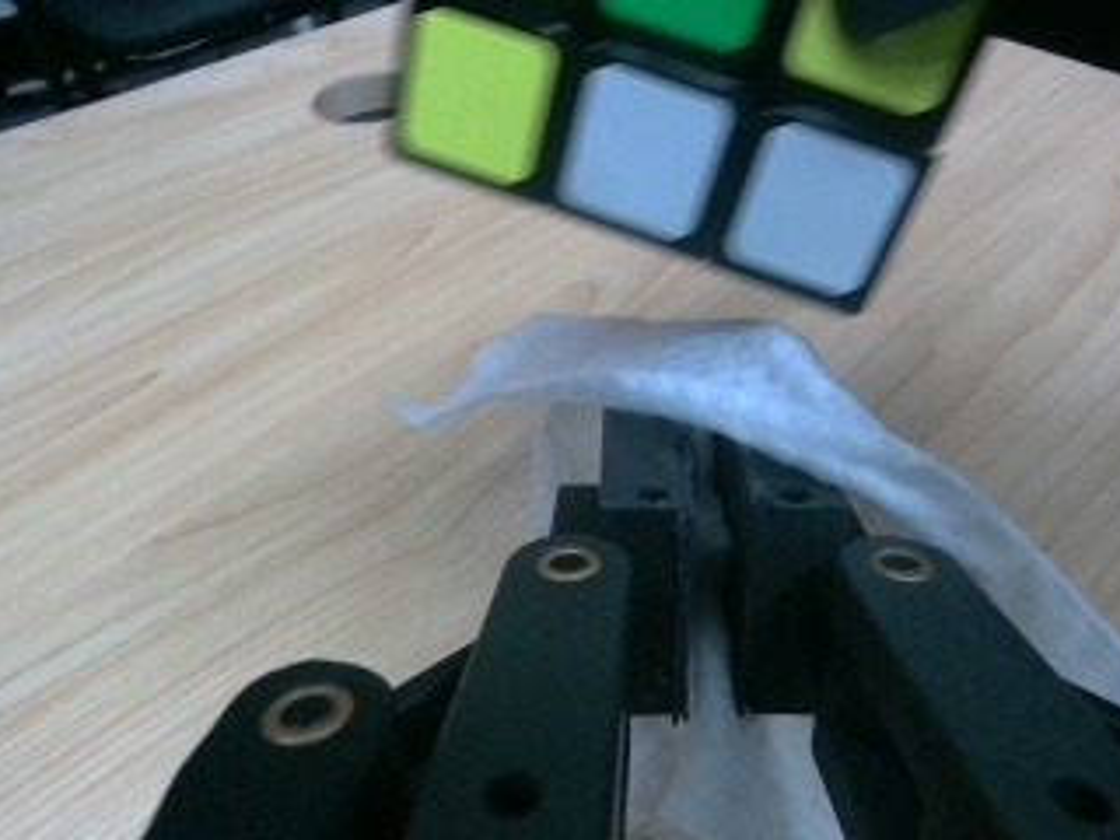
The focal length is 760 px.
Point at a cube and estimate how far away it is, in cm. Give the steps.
Pixel: (673, 134)
Opposite edges: (570, 126), (712, 176)
Span in pixels = √((712 − 570)² + (176 − 126)²) = 151 px
Physical span ≈ 1.5 cm
Distance from the camera = focal length × physical span ÷ span in pixels = 760 × 1.5 ÷ 151 = 7.5 cm
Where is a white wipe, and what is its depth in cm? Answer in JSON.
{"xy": [719, 397], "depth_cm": 9.9}
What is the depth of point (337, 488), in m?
0.190
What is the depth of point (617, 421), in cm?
9.8
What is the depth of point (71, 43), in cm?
84.7
